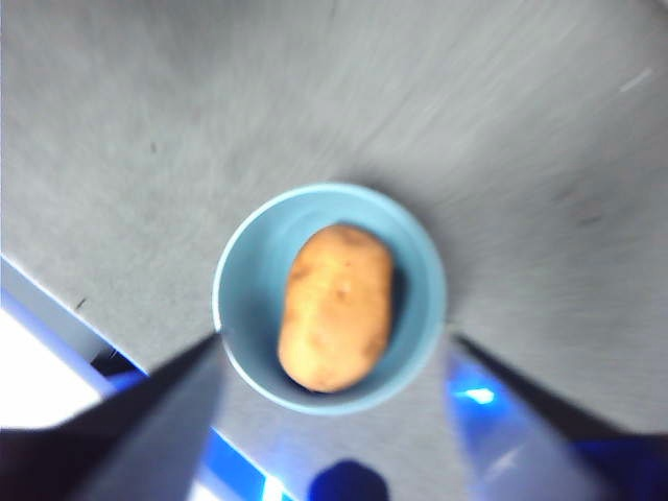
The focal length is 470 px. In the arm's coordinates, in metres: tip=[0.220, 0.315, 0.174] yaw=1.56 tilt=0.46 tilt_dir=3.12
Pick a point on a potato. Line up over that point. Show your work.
Potato: pixel (337, 312)
Going straight down, the gripper lands at: (338, 318)
Gap right in the image ≈ -0.001 m
Gap up in the image ≈ 0.003 m
Image right, in the arm's axes = (cos(yaw), sin(yaw)) = (cos(1.56), sin(1.56)) = (0.011, 1.000)
Image up, in the arm's axes = (-sin(yaw), cos(yaw)) = (-1.000, 0.011)
Move = gap right × image right + gap up × image up = -0.001 × (0.011, 1.000) + 0.003 × (-1.000, 0.011) = (-0.003, -0.001) m
Target = tip + move = (0.220, 0.315) + (-0.003, -0.001) = (0.217, 0.314) m
Length of the move = √((-0.003)² + (-0.001)²) = 0.003 m
Already lined up (within 0.02 m)? 0.003 < 0.02, so yes
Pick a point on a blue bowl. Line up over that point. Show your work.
Blue bowl: pixel (261, 251)
Going straight down, the gripper lands at: (338, 318)
Gap right in the image ≈ -0.045 m
Gap up in the image ≈ 0.037 m
Image right, in the arm's axes = (cos(yaw), sin(yaw)) = (cos(1.56), sin(1.56)) = (0.011, 1.000)
Image up, in the arm's axes = (-sin(yaw), cos(yaw)) = (-1.000, 0.011)
Move = gap right × image right + gap up × image up = -0.045 × (0.011, 1.000) + 0.037 × (-1.000, 0.011) = (-0.037, -0.045) m
Target = tip + move = (0.220, 0.315) + (-0.037, -0.045) = (0.183, 0.270) m
Length of the move = √((-0.037)² + (-0.045)²) = 0.058 m
Already lined up (within 0.02 m)? 0.058 ≥ 0.02, so no
